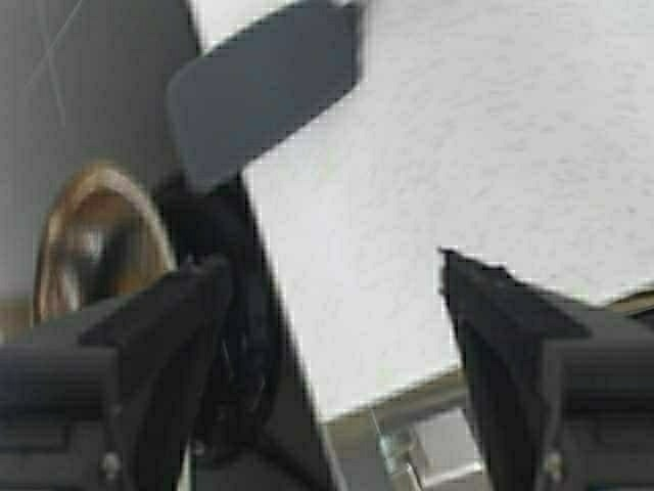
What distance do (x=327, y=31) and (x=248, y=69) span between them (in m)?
0.050

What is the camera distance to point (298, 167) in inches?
13.63

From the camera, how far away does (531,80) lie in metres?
0.263

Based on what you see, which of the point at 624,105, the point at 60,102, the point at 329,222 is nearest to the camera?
the point at 624,105

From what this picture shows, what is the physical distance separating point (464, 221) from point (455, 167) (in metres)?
0.024

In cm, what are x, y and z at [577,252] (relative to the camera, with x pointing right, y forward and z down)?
(8.4, 24.9, 0.8)

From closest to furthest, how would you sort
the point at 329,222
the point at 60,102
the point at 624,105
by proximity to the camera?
the point at 624,105 < the point at 329,222 < the point at 60,102

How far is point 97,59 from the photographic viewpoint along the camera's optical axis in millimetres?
464

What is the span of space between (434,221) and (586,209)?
68 mm

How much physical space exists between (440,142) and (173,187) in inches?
7.52

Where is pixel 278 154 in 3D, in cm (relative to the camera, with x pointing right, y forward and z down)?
(-4.3, 35.6, -4.1)

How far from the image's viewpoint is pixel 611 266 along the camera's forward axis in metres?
0.241

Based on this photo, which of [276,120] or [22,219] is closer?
[276,120]

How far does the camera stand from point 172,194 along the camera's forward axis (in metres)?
0.407

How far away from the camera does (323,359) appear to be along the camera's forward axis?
0.331m

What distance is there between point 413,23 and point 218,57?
0.111 metres

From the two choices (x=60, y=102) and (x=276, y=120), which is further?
(x=60, y=102)

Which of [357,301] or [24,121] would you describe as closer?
[357,301]

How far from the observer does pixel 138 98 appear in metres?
0.428

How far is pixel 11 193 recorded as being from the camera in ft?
1.847

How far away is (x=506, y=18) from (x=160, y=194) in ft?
0.800

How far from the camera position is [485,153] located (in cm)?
27.6

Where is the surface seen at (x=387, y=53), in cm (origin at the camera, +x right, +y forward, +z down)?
(1.4, 31.1, -8.4)
